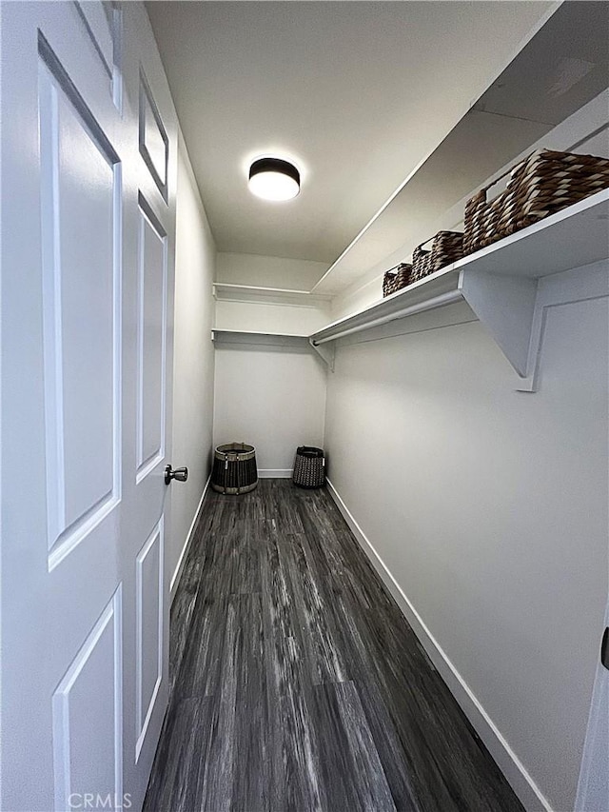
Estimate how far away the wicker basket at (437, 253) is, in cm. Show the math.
Opposite edges: (411, 266), (463, 238)
Physical size: about 22.5 cm
Size in the image = sqrt((463 - 411)^2 + (266 - 238)^2) = 59 px
Focal length: about 350 px
Distance = focal length * physical size / size in the image = 350 * 22.5 / 59 = 133.5 cm
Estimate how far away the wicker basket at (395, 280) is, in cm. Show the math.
Opposite edges: (410, 264), (384, 297)
Physical size: about 22.2 cm
Size in the image = sqrt((410 - 384)^2 + (297 - 264)^2) = 42 px
Distance = focal length * physical size / size in the image = 350 * 22.2 / 42 = 185.0 cm
